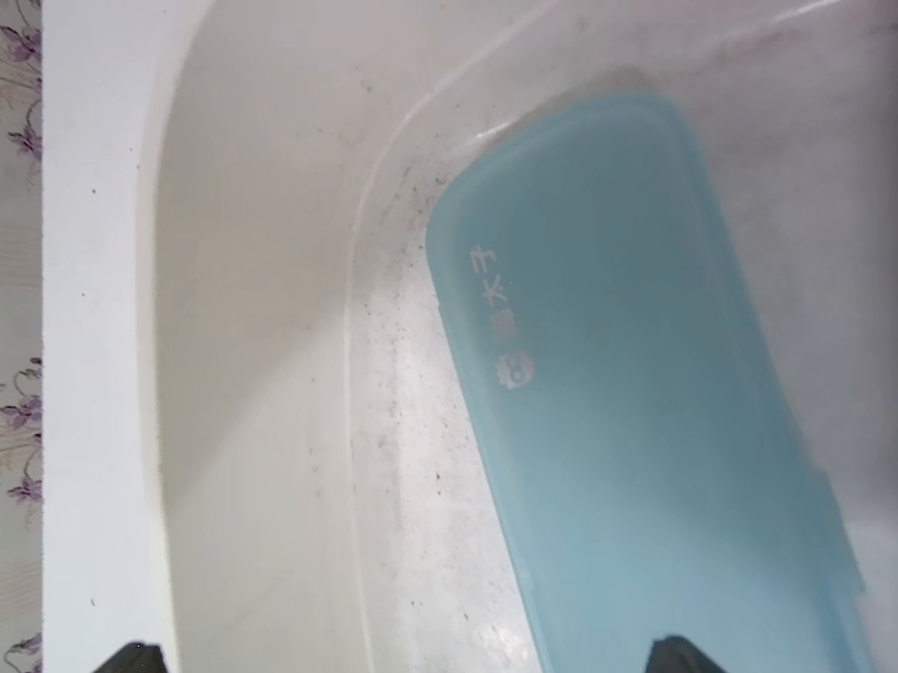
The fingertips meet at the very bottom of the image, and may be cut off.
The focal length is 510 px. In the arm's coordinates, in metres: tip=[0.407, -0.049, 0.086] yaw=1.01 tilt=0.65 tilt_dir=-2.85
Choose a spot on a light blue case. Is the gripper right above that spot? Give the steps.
Light blue case: pixel (666, 505)
Going straight down, the gripper lands at: (522, 538)
Offset right in the image ≈ 0.040 m
Offset up in the image ≈ 0.016 m
Image right, in the arm's axes = (cos(yaw), sin(yaw)) = (cos(1.01), sin(1.01)) = (0.532, 0.847)
Image up, in the arm's axes = (-sin(yaw), cos(yaw)) = (-0.847, 0.532)
Move = offset right · image right + offset up · image up = 0.040 · (0.532, 0.847) + 0.016 · (-0.847, 0.532) = (0.008, 0.042) m
Goal = tip + move = (0.407, -0.049) + (0.008, 0.042) = (0.415, -0.007) m
Distance to move = √(0.008² + 0.042²) = 0.043 m
Lined up (within 0.02 m)? 0.043 ≥ 0.02, so no
